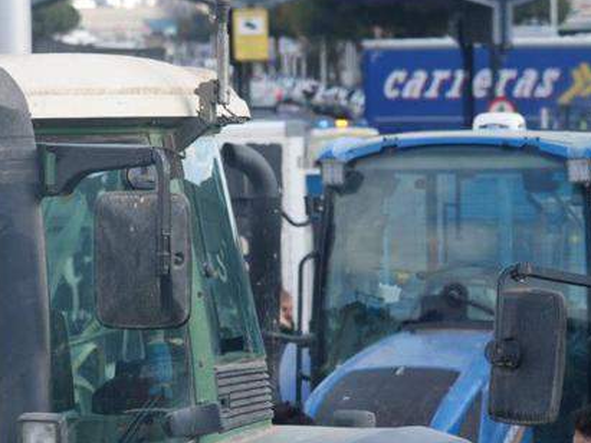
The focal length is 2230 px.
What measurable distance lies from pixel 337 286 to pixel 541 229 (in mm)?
1116

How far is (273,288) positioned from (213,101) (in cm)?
152

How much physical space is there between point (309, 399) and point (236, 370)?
14.2 ft

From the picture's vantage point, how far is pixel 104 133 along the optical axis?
516cm

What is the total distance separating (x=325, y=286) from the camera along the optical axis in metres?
10.9

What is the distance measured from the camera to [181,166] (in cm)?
531

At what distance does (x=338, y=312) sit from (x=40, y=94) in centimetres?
587

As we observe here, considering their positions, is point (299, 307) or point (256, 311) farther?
point (299, 307)

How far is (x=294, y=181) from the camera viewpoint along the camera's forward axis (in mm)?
20468

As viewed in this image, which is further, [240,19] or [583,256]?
[240,19]

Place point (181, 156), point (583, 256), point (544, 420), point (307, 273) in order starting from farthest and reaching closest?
point (307, 273)
point (583, 256)
point (181, 156)
point (544, 420)

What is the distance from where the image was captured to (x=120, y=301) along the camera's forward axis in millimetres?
4594

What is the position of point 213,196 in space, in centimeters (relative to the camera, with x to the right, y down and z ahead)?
(-20, -6, 553)

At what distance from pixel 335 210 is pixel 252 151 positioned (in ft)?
11.8

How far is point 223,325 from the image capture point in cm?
549

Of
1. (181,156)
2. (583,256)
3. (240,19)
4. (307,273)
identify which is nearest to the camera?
(181,156)

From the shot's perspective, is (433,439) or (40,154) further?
(433,439)

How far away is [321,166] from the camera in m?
10.7

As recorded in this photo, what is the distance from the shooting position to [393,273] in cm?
1065

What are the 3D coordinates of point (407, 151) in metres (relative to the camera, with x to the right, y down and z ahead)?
(0.53, -0.33, 10.61)

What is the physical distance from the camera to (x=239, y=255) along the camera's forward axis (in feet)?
18.5

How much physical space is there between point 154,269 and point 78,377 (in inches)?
24.1

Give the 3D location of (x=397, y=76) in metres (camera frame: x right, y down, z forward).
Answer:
(2.15, -3.05, 47.13)
